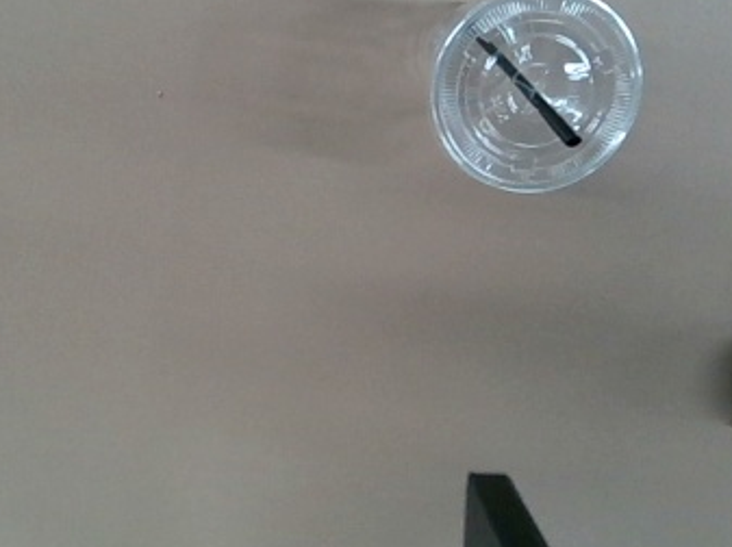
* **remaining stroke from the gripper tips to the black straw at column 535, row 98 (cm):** 22.3
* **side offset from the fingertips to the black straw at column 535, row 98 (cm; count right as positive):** 12.6
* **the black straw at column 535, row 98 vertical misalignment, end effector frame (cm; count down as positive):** -7.4
